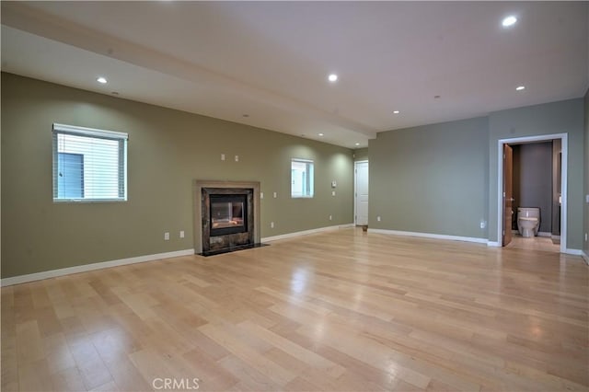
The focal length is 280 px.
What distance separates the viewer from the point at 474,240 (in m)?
6.16

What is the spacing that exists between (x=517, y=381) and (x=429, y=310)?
99 cm

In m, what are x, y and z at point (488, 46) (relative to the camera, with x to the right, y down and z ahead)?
(2.15, -1.66, 3.11)

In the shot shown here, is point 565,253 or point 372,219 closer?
point 565,253

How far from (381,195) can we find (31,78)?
7.23 m

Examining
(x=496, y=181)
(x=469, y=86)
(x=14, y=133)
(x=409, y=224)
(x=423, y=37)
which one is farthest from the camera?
(x=409, y=224)

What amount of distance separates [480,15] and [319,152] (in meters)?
5.75

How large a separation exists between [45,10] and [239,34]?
173 cm

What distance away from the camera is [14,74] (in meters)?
3.48

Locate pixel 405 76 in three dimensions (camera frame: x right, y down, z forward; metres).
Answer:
(1.56, -1.68, 3.95)

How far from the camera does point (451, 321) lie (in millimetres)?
2426

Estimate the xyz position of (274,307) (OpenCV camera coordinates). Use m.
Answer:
(-0.19, 1.09, 2.75)

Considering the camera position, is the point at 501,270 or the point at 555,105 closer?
the point at 501,270

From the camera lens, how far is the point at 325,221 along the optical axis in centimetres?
840

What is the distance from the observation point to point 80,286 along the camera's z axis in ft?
11.2

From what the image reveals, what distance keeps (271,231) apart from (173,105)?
345cm

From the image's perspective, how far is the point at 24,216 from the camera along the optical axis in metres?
3.57

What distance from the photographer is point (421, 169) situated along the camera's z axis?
698 cm

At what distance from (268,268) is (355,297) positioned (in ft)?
5.24

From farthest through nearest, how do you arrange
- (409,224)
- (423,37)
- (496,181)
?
(409,224) > (496,181) > (423,37)

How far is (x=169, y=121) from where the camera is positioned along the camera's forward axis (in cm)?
496

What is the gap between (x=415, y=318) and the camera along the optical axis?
2.48 metres
